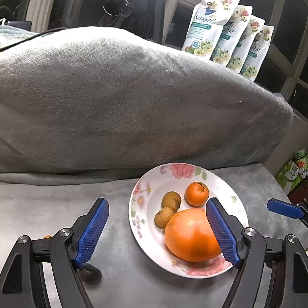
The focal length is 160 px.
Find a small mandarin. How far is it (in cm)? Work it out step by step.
Position in the image: (197, 194)
Opposite edges: (188, 205), (204, 184)
Size in pixels = sqrt((204 - 188)^2 + (205 - 184)^2) = 26 px
Physical size ≈ 4.0 cm
Depth = focal length * physical size / size in pixels = 160 * 4.0 / 26 = 24.6 cm
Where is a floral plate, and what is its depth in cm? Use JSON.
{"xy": [236, 205], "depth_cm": 23.0}
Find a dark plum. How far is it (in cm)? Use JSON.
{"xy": [89, 272], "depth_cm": 12.0}
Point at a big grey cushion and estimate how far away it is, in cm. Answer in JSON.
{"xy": [109, 102], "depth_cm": 14.9}
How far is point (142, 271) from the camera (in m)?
0.153
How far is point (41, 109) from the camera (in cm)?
12.6
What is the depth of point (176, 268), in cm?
14.2
